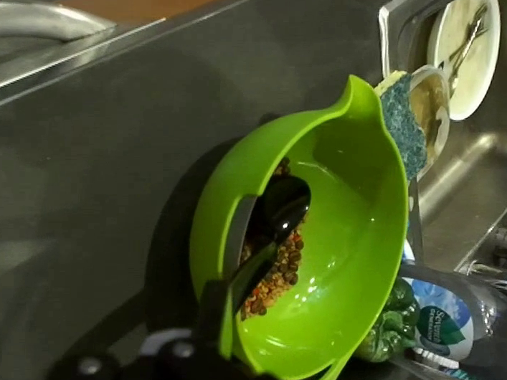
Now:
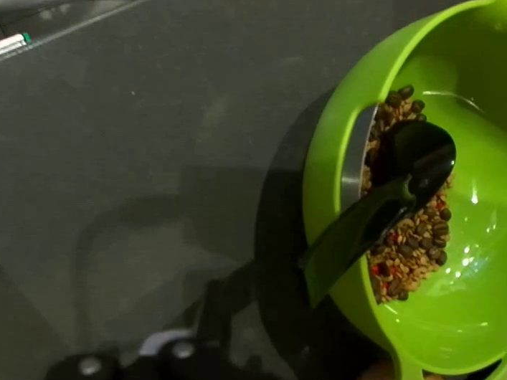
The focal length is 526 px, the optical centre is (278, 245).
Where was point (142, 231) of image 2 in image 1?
[50, 273]
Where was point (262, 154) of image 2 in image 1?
[155, 202]
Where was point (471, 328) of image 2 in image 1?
[309, 343]
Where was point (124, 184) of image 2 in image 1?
[37, 235]
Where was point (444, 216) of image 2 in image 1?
[298, 246]
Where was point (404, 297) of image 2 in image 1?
[263, 313]
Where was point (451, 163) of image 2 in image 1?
[305, 208]
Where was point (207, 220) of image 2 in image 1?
[107, 259]
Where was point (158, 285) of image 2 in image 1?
[63, 315]
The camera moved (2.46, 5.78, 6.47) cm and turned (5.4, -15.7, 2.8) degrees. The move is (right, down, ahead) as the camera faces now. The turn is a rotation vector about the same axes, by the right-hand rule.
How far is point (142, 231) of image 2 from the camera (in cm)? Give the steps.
Match in image 1: (50, 273)
Lens distortion: small
With the camera's turn undone = (50, 273) rotated by (-5.4, 15.7, -2.8) degrees = (208, 326)
Shift in y = 326 − 231 = 95 px
Pixels from centre = 326 − 245 = 81 px
Depth = (focal length × move down − pixels from centre × move ahead) ÷ shift = (526 × 5.78 − 81 × 6.47) ÷ 95 = (3040.28 − 524.07) ÷ 95 = 2516.21 ÷ 95 = 26.5 cm
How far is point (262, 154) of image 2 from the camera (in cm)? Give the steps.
Match in image 1: (155, 202)
Lens distortion: small
With the camera's turn undone = (155, 202) rotated by (-5.4, 15.7, -2.8) degrees = (301, 255)
Shift in y = 255 − 154 = 101 px
Pixels from centre = 255 − 245 = 10 px
Depth = (focal length × move down − pixels from centre × move ahead) ÷ shift = (526 × 5.78 − 10 × 6.47) ÷ 101 = (3040.28 − 64.7) ÷ 101 = 2975.58 ÷ 101 = 29.5 cm
